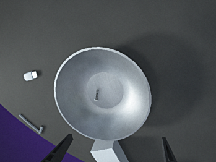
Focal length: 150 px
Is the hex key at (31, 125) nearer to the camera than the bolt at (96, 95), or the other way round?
The bolt is closer.
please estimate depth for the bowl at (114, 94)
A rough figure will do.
Approximately 264 millimeters.
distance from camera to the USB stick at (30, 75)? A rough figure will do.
Around 286 millimeters.
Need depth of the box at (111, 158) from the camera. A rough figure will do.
About 264 millimeters.
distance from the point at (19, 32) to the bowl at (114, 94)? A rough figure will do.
Looks like 241 millimeters.
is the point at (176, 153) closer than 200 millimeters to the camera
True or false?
False.
